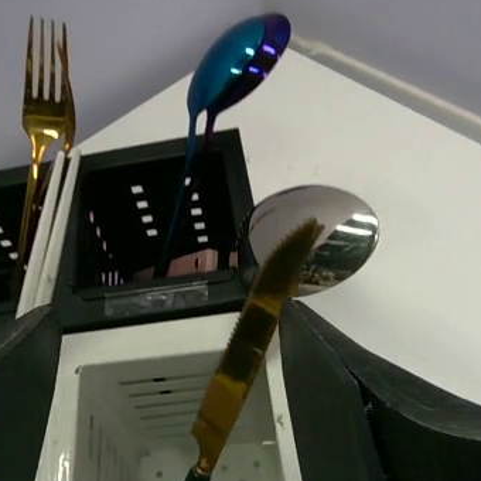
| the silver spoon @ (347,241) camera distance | 19.1 cm. |
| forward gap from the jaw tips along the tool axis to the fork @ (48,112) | 15.2 cm. |
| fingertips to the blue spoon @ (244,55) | 15.6 cm. |
